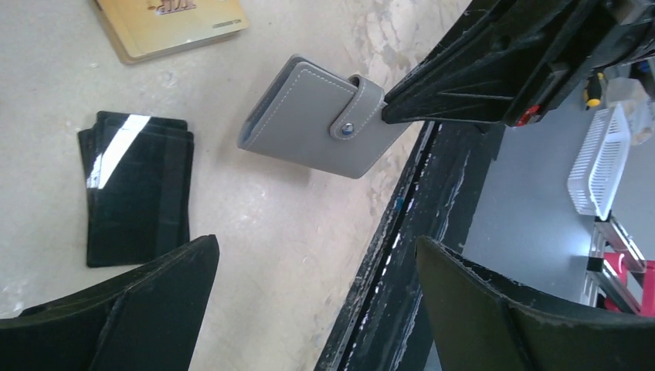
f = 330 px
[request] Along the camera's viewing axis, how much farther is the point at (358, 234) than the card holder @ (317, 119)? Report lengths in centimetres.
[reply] My estimate is 13.3 cm.
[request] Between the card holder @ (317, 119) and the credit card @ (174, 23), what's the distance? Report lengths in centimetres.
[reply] My estimate is 12.9 cm.
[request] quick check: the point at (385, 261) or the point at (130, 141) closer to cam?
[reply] The point at (130, 141) is in front.
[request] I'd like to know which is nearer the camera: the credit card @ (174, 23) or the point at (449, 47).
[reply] The point at (449, 47) is nearer.
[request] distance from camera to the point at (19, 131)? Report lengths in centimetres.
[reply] It's roughly 19.4 cm from the lens.
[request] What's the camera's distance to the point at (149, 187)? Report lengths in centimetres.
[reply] The point at (149, 187) sits about 21.9 cm away.
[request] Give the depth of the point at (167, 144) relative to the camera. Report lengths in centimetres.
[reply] Around 22.6 cm.
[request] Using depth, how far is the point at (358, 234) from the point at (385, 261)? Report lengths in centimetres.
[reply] Somewhere around 4.7 cm.
